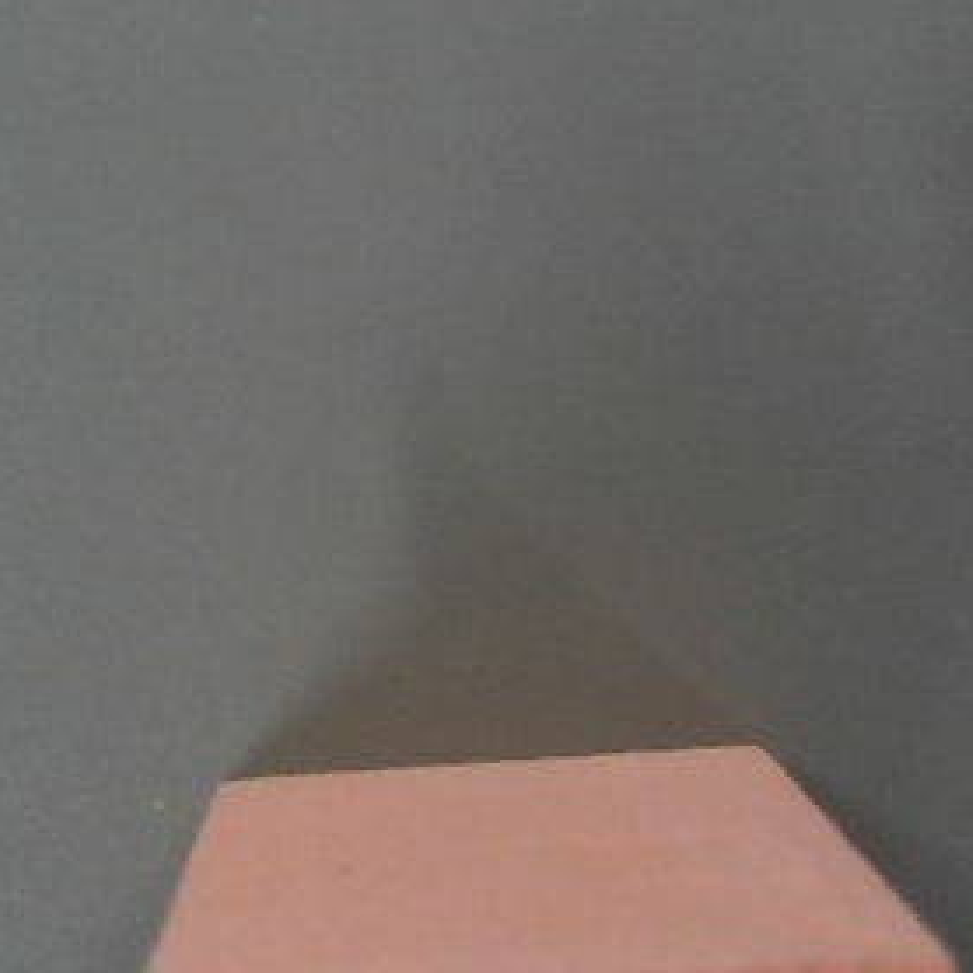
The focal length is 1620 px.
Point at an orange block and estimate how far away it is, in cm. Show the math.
Location: (614, 918)
Endpoints: (173, 915), (911, 915)
Apparent span = 911 − 173 = 738 px
True span ≈ 6.0 cm
Depth = focal length × true span ÷ apparent span = 1620 × 6.0 ÷ 738 = 13.2 cm
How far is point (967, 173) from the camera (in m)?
0.184
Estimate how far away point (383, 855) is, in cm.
14.9
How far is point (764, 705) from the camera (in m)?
0.181
